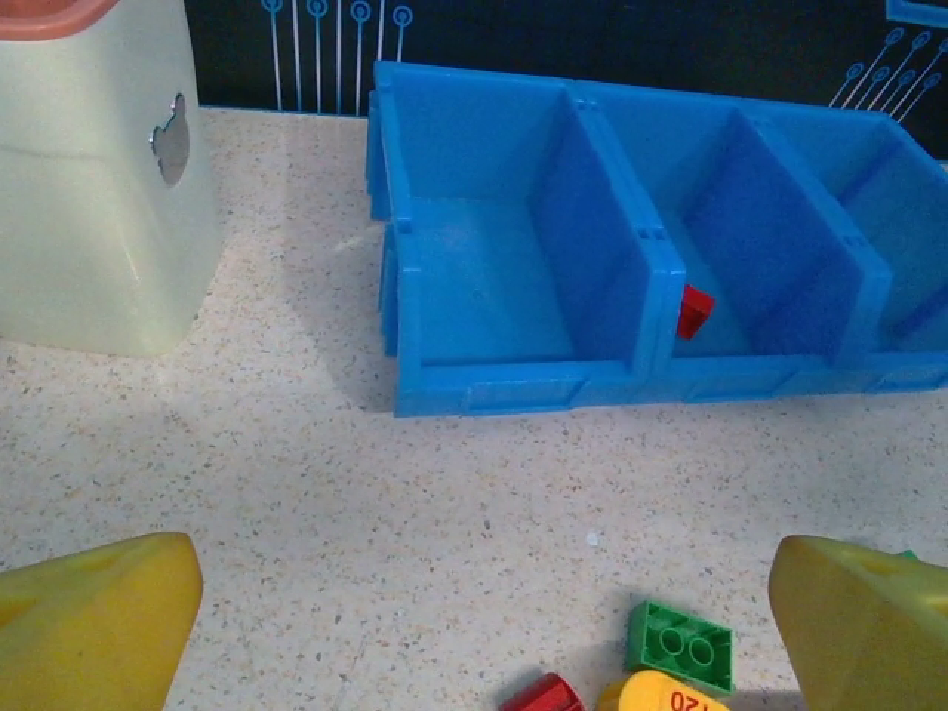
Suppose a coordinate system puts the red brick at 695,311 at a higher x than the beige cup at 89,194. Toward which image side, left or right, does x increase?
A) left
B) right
B) right

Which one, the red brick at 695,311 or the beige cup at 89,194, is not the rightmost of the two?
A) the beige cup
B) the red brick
A) the beige cup

